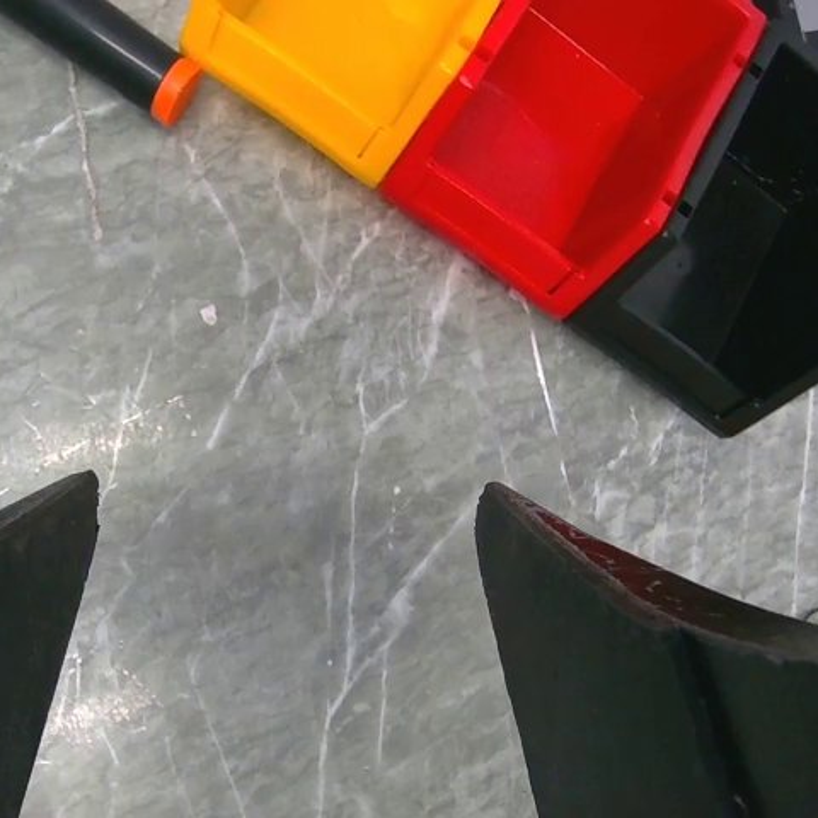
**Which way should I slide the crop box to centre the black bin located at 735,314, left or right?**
right

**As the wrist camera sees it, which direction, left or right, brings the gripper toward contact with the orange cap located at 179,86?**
left

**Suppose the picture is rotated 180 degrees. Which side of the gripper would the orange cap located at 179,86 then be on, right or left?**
right

